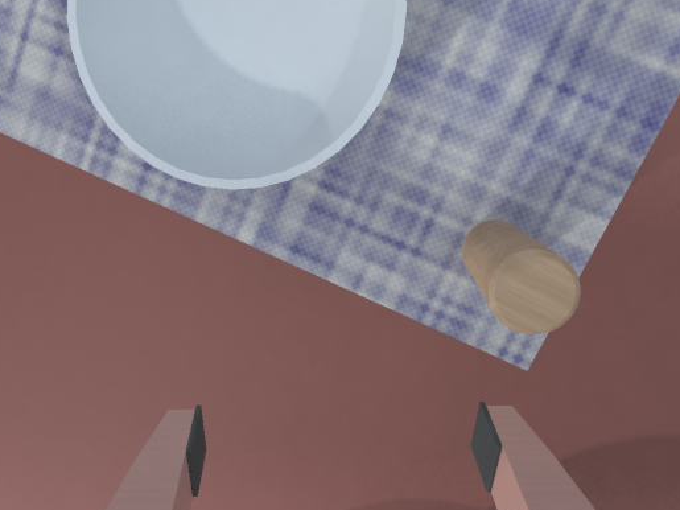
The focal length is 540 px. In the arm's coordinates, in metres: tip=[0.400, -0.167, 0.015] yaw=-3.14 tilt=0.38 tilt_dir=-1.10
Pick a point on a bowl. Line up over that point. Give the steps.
Bowl: at (237, 42)
Going straight down, the gripper lands at: (358, 343)
Error right in the image ~ -0.042 m
Error up in the image ~ 0.105 m
Image right, in the arm's axes = (cos(yaw), sin(yaw)) = (cos(-3.14), sin(-3.14)) = (-1.000, -0.002)
Image up, in the arm's axes = (-sin(yaw), cos(yaw)) = (0.002, -1.000)
Move = error right * image right + error up * image up = -0.042 * (-1.000, -0.002) + 0.105 * (0.002, -1.000) = (0.042, -0.105) m
New position = tip + move = (0.400, -0.167) + (0.042, -0.105) = (0.442, -0.272) m
Distance to move = sqrt(0.042**2 + (-0.105)**2) = 0.113 m
Already lined up (within 0.02 m)? 0.113 >= 0.02, so no
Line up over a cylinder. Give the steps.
Cylinder: at (520, 278)
Going straight down, the gripper lands at: (358, 343)
Error right in the image ~ 0.043 m
Error up in the image ~ 0.040 m
Image right, in the arm's axes = (cos(yaw), sin(yaw)) = (cos(-3.14), sin(-3.14)) = (-1.000, -0.002)
Image up, in the arm's axes = (-sin(yaw), cos(yaw)) = (0.002, -1.000)
Move = error right * image right + error up * image up = 0.043 * (-1.000, -0.002) + 0.040 * (0.002, -1.000) = (-0.043, -0.040) m
New position = tip + move = (0.400, -0.167) + (-0.043, -0.040) = (0.357, -0.207) m
Distance to move = sqrt((-0.043)**2 + (-0.040)**2) = 0.059 m
Already lined up (within 0.02 m)? 0.059 >= 0.02, so no
